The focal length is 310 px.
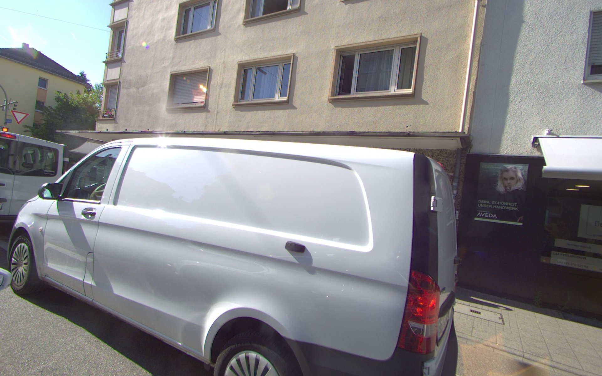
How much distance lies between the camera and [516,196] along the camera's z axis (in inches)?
247

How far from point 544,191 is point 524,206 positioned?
43 cm

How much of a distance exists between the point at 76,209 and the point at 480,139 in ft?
23.6

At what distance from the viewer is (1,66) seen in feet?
114

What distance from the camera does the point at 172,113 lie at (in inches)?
481

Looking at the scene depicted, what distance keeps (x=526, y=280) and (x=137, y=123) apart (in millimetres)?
14502

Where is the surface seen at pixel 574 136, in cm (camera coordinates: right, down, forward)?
(505, -107, 574)

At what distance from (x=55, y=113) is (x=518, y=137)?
163 feet

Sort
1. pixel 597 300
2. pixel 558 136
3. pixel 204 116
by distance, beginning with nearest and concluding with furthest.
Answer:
1. pixel 597 300
2. pixel 558 136
3. pixel 204 116

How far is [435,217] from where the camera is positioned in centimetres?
155

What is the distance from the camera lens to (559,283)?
584cm

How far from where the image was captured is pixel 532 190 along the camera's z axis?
6.16 metres

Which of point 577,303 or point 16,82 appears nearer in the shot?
point 577,303

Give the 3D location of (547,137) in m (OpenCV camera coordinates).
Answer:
(4.71, -1.10, 5.94)

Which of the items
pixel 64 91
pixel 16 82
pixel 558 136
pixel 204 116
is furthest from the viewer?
pixel 64 91

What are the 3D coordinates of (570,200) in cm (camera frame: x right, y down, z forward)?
(1099, 14, 1268)

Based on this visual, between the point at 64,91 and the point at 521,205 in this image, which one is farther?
the point at 64,91

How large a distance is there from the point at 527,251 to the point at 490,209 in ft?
3.35

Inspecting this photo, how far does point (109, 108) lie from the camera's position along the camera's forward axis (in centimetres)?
1525

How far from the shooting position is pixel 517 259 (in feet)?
20.3

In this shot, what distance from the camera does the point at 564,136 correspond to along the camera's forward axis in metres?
5.81

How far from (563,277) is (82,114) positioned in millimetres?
44227

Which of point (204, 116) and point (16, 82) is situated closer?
point (204, 116)
